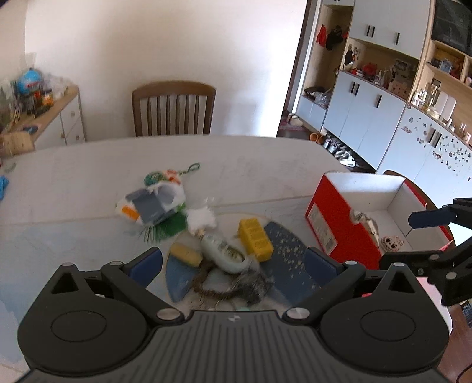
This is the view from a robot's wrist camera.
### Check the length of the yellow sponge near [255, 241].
7.7 centimeters

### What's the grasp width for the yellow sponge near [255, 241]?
4.0 centimeters

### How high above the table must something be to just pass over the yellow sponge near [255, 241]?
3.1 centimeters

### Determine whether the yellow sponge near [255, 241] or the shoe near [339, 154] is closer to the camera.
The yellow sponge

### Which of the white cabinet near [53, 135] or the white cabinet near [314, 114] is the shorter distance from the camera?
The white cabinet near [53, 135]

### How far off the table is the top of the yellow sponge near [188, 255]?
1.6 centimeters

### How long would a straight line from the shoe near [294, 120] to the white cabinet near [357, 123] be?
99.8 centimeters

